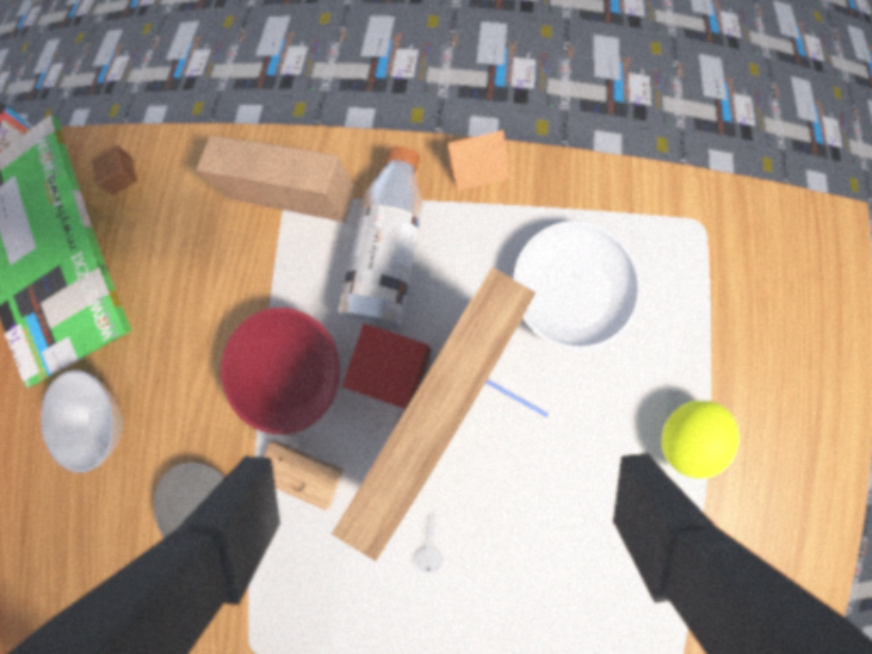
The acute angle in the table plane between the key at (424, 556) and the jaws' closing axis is 86°.
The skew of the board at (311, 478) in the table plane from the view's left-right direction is 20°.
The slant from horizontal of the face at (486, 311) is 0°.
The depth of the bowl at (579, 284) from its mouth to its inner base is 1 inch.
